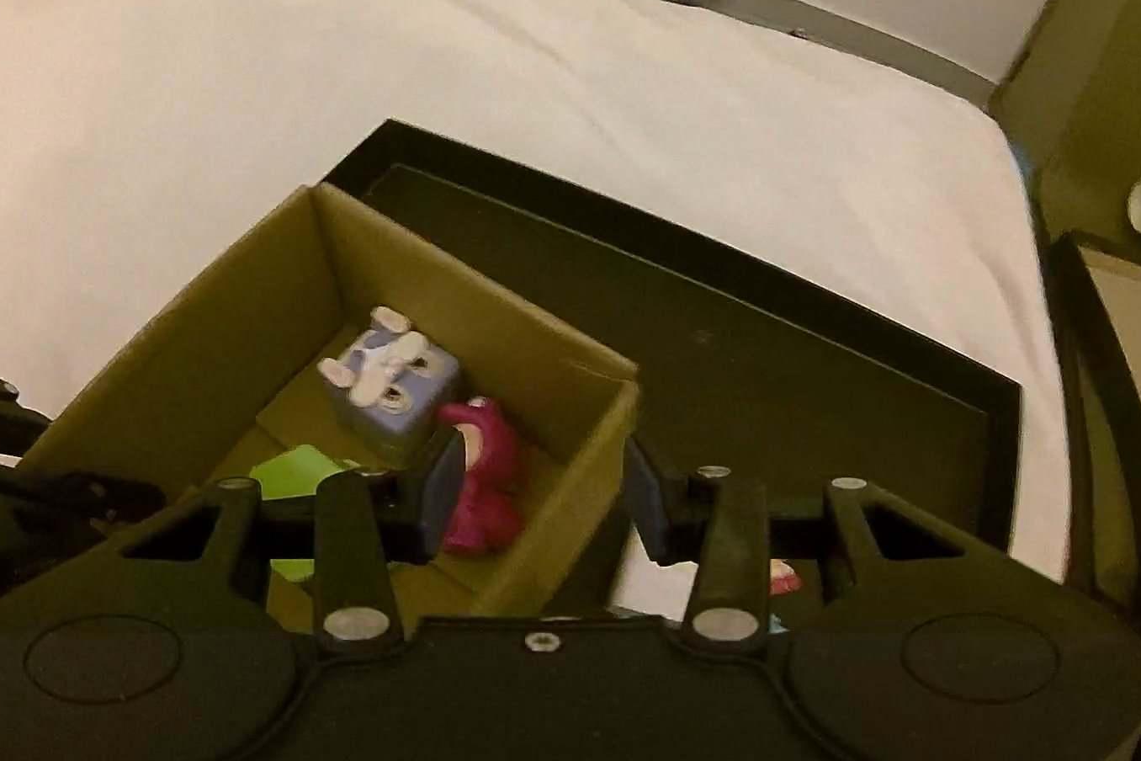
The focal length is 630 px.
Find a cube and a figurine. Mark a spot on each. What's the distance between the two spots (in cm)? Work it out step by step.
Cube: pixel (395, 391), depth ≈ 25.2 cm
Figurine: pixel (488, 475), depth ≈ 24.4 cm
Gap in the image plane ≈ 5.1 cm
Depth gap = 25.2 - 24.4 = 0.8 cm
Straight-line distance = sqrt(gap in the image plane^2 + depth gap^2) = sqrt(5.1^2 + 0.8^2) = 5.2 cm
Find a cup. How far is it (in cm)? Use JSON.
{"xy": [299, 470], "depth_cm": 21.7}
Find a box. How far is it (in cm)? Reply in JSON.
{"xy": [189, 344], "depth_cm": 22.3}
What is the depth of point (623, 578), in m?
0.241
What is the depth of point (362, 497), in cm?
8.4
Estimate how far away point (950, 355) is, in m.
0.299
